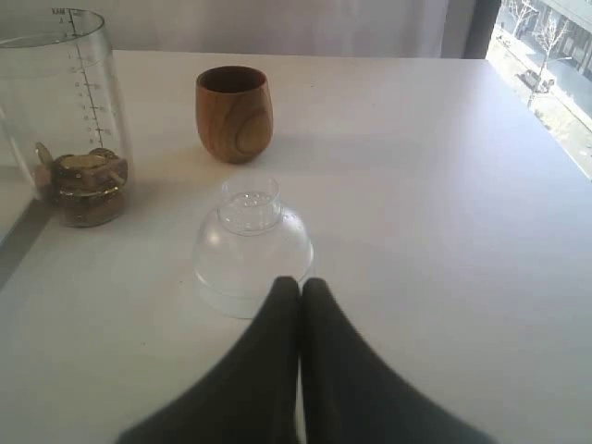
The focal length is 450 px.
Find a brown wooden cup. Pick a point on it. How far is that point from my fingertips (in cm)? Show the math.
Where the fingertips would meet: pixel (301, 329), depth ≈ 12.0 cm
Brown wooden cup: pixel (234, 112), depth ≈ 40.6 cm
Forward = object depth - fingertip depth = 40.6 - 12.0 = 28.6 cm
Right of the fingertips ≈ -5.6 cm
Down from the fingertips ≈ -11.3 cm
Distance = √(forward² + right² + down²) = √(28.6² + (-5.6)² + (-11.3)²) = 31.3 cm
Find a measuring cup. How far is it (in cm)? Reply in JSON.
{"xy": [69, 102], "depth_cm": 31.0}
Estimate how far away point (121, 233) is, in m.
0.367
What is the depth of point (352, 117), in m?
0.540
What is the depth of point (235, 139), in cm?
42.3
